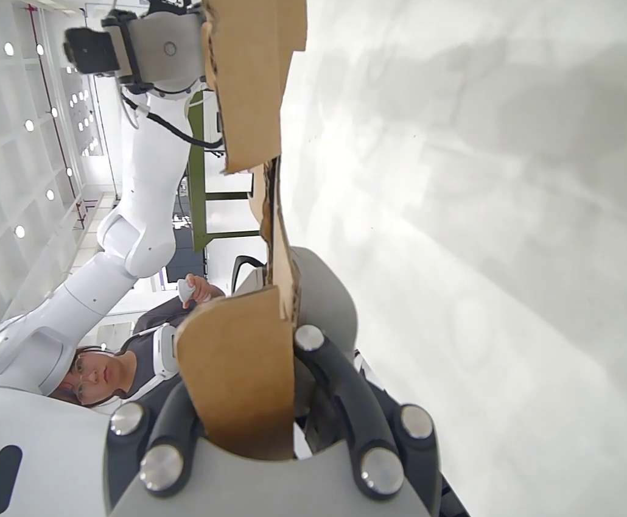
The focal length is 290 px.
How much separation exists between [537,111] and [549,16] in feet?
0.182

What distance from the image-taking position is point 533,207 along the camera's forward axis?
202mm

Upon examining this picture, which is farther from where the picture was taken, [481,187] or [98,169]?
[98,169]

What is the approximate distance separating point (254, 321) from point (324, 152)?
0.427 meters

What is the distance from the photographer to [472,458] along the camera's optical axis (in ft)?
0.880

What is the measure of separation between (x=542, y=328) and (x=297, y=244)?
449 mm

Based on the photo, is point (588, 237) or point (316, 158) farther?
point (316, 158)

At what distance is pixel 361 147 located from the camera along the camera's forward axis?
1.201 feet

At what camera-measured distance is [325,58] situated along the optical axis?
0.407 meters

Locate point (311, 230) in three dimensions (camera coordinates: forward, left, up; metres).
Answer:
(0.534, 0.008, 0.055)

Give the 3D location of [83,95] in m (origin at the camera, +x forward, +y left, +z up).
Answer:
(5.145, 4.582, 3.282)

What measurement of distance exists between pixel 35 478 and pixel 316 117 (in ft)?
1.919

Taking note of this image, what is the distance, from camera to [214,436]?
0.070 metres

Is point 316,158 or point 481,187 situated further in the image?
point 316,158

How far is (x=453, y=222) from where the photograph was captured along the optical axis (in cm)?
26.4

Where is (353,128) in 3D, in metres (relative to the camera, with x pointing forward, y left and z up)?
(0.376, -0.049, 0.168)

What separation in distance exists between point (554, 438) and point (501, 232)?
15.2 cm

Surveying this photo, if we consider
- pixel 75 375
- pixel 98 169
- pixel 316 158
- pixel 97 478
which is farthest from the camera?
pixel 98 169

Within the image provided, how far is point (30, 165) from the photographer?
4.737m

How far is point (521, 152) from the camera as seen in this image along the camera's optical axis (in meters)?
0.203

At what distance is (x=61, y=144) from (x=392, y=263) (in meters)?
7.693

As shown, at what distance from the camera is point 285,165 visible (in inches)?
23.60

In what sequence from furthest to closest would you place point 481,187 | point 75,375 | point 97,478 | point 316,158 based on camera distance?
point 75,375
point 316,158
point 97,478
point 481,187
